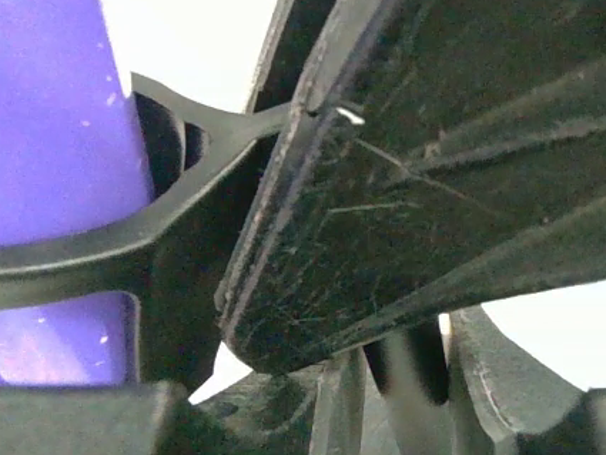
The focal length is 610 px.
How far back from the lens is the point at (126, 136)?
The depth is 71 mm.
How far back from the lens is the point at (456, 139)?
The depth is 64 mm.
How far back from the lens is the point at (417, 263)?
The depth is 77 mm.
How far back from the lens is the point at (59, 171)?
The depth is 70 mm.
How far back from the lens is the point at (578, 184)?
The depth is 70 mm.
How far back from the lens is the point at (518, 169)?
The depth is 67 mm.
